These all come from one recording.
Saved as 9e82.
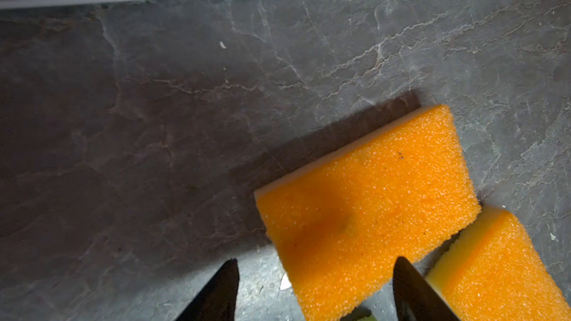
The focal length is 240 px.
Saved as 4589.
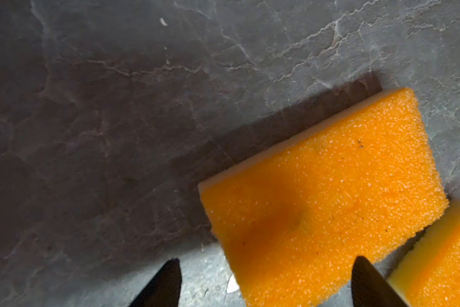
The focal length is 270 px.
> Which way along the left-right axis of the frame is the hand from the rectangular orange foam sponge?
left
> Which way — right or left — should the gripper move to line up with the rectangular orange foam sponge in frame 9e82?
right
